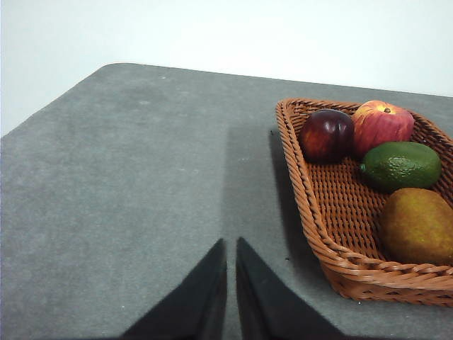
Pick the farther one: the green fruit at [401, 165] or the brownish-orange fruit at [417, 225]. The green fruit.
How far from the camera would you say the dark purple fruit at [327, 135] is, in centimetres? Around 36.2 cm.
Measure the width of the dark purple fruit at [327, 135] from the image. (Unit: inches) Around 2.3 in.
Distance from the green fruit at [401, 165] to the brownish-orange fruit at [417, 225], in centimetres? Around 9.9 cm.
